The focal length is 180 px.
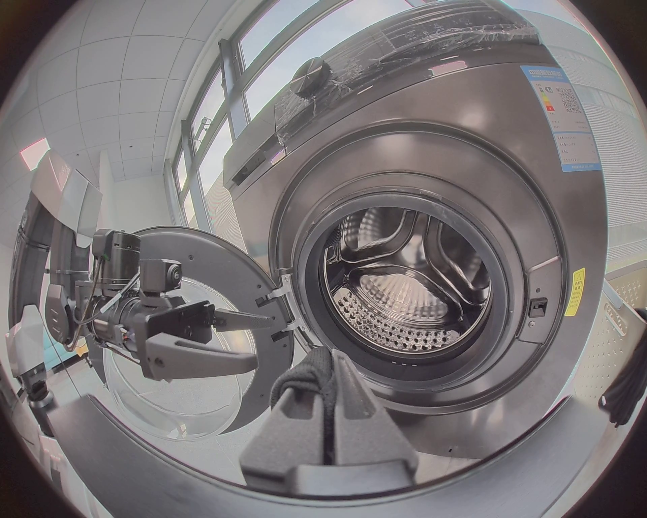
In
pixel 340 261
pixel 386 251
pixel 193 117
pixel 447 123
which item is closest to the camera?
pixel 447 123

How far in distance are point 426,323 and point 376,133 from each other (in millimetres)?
529

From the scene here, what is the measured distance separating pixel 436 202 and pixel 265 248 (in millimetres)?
300

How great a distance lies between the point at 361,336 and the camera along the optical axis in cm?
37.0

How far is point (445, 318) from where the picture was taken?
1.466ft

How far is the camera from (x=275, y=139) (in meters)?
0.232

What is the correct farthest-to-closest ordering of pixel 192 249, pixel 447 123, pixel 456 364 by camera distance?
pixel 192 249
pixel 456 364
pixel 447 123

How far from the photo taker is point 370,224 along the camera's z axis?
20.52 inches

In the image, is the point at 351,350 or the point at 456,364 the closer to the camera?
the point at 456,364

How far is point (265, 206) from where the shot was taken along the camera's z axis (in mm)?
301

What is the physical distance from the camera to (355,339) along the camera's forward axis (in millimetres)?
362

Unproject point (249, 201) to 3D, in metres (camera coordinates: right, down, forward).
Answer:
(-0.150, -0.116, 0.328)

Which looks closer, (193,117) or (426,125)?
(426,125)

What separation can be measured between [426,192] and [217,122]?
2.250m

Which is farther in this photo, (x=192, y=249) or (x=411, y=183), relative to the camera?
(x=192, y=249)

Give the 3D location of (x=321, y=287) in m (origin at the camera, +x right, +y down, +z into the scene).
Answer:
(-0.004, 0.060, 0.365)

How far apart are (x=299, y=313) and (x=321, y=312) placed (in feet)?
0.153

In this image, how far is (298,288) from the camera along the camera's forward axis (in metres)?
0.322

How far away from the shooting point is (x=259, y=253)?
0.362m

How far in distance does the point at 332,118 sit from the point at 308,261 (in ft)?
0.697

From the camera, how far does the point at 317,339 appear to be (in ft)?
1.147

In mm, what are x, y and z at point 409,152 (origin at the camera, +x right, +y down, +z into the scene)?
(90, -111, 155)

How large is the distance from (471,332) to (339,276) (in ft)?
1.328
